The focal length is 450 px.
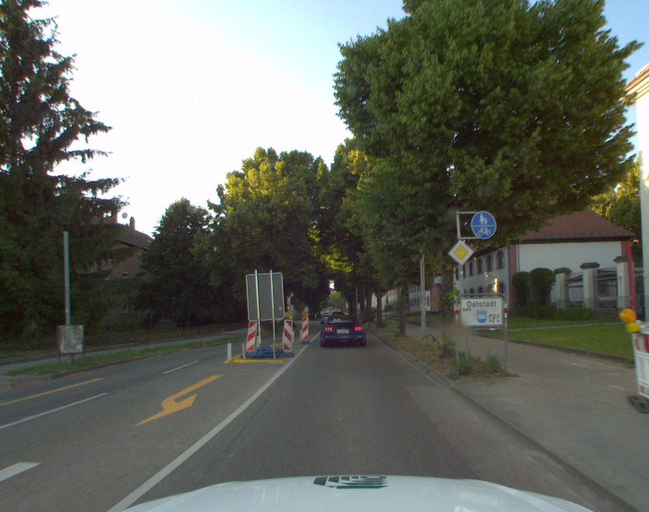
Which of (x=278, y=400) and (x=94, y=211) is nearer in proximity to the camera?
(x=278, y=400)

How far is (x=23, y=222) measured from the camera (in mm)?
22128

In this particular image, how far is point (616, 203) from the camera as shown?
49917 millimetres

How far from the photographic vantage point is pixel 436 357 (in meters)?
11.8

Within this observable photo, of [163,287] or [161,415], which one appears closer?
[161,415]

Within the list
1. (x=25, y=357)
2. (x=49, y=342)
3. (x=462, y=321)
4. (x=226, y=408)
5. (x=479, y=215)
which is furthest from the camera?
(x=49, y=342)

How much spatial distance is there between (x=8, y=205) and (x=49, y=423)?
18314 mm

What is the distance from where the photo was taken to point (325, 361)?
13.4 metres

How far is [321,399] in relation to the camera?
7.48m

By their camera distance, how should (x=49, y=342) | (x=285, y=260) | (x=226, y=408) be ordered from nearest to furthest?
(x=226, y=408)
(x=49, y=342)
(x=285, y=260)

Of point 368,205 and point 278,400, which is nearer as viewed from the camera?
point 278,400

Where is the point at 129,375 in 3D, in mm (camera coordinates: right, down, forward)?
(-4839, 2970, 11102)

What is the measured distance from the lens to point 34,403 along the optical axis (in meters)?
7.94

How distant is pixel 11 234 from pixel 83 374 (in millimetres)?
10697

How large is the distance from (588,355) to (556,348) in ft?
6.08

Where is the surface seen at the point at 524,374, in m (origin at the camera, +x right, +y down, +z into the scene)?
(4.15, 2.40, 8.80)

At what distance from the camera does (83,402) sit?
771 cm

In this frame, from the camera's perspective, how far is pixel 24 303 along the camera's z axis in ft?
64.2

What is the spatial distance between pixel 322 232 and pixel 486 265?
17441 millimetres

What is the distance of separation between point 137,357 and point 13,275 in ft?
21.7

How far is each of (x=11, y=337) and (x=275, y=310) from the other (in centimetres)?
1217

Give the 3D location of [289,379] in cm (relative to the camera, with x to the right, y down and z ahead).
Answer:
(-77, 276, 986)

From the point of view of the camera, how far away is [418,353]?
45.7 ft
